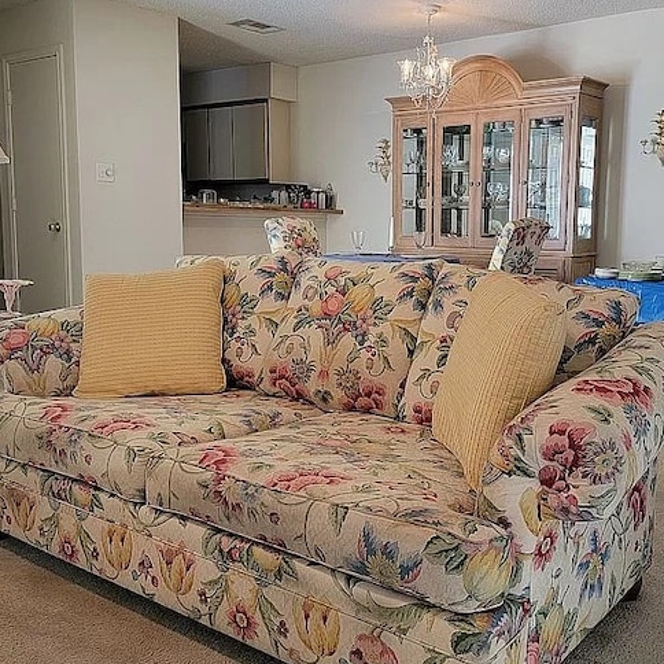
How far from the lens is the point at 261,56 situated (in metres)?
6.96

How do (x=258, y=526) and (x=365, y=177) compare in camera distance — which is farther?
(x=365, y=177)

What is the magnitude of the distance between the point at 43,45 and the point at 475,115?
2890 mm

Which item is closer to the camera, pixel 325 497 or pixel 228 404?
pixel 325 497

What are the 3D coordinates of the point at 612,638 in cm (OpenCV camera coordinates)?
(65, 71, 189)

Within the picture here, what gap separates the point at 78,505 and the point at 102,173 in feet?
12.0

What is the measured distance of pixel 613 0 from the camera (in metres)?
5.11

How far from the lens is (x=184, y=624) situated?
6.50 ft

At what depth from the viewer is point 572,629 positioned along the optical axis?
5.45 ft

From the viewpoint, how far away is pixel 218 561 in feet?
5.81

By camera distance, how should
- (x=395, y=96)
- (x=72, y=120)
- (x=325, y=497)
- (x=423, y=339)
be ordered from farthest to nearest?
(x=395, y=96)
(x=72, y=120)
(x=423, y=339)
(x=325, y=497)

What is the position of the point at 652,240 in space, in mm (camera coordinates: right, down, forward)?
(2157, -614, 5493)

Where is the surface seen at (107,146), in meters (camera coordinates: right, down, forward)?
(-1.43, -1.19, 5.37)

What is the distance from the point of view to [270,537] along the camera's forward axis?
1643mm

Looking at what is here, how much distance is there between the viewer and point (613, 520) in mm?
1775

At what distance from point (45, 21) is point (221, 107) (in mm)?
2396

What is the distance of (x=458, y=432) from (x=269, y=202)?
583cm

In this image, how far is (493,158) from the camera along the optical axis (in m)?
5.78

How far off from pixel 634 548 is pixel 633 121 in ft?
13.9

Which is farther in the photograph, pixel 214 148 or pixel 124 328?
pixel 214 148

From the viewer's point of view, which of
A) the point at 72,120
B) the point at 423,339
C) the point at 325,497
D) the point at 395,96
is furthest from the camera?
the point at 395,96

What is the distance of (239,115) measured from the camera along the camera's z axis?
7437 mm

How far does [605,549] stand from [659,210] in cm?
421
